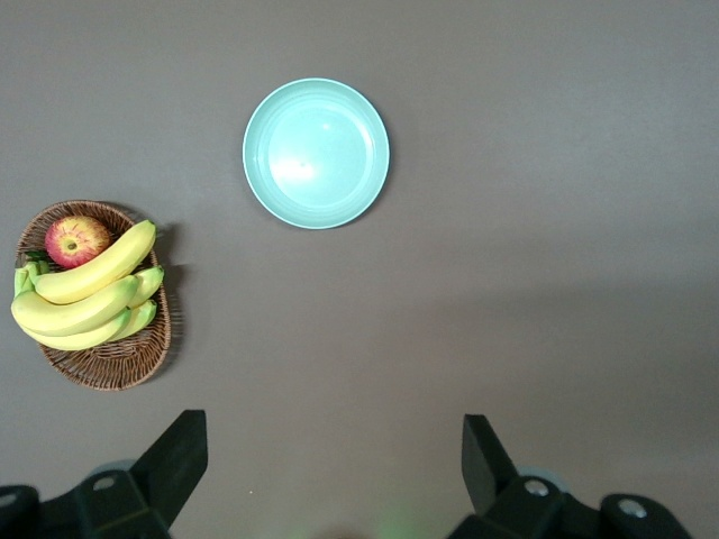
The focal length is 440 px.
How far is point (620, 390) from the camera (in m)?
0.662
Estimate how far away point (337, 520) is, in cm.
70.7
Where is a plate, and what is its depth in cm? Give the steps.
Pixel: (316, 146)
Edges: (316, 79), (316, 228)
Size in the image = 228 - 79 = 149 px
Actual size: about 19.8 cm
Depth = focal length * actual size / size in the image = 440 * 19.8 / 149 = 58.5 cm
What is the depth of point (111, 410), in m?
0.683
